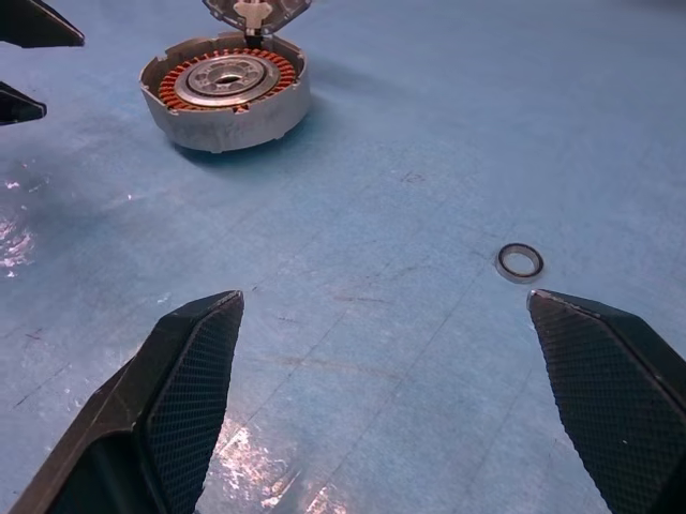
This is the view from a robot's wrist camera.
Query: What's the distance to point [149, 348] from the camera position? Use millimetres.
Result: about 72 mm
Query: Point [601, 216] — depth? Use millimetres.
Result: about 225 mm
Query: Could you check if point [435, 319] is closer to the camera than 410 mm?
Result: yes
